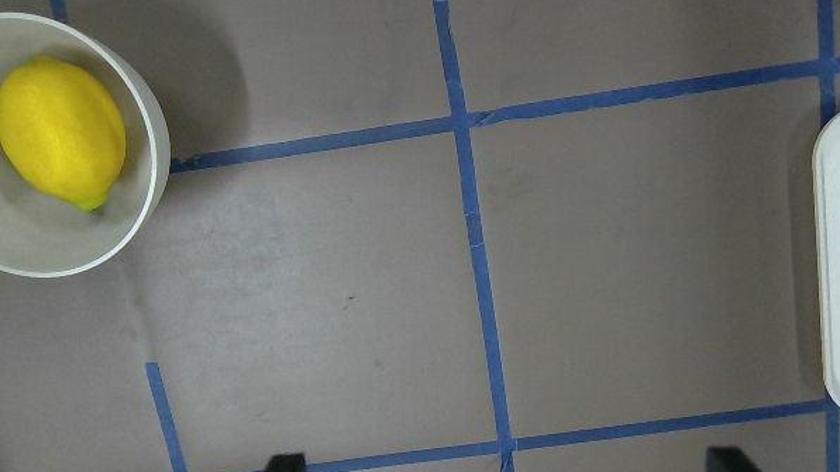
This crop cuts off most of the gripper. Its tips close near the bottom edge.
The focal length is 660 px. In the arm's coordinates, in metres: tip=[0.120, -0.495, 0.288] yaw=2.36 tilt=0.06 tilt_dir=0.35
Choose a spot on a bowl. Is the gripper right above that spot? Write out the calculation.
Bowl: pixel (48, 237)
Where the gripper would land: (482, 244)
Error right in the image ≈ -0.277 m
Error up in the image ≈ 0.017 m
Image right, in the arm's axes = (cos(yaw), sin(yaw)) = (cos(2.36), sin(2.36)) = (-0.710, 0.704)
Image up, in the arm's axes = (-sin(yaw), cos(yaw)) = (-0.704, -0.710)
Move = error right × image right + error up × image up = -0.277 × (-0.710, 0.704) + 0.017 × (-0.704, -0.710) = (0.185, -0.207) m
New position = tip + move = (0.120, -0.495) + (0.185, -0.207) = (0.305, -0.702) m
Distance to move = √(0.185² + (-0.207)²) = 0.278 m
Lined up (within 0.02 m)? 0.278 ≥ 0.02, so no
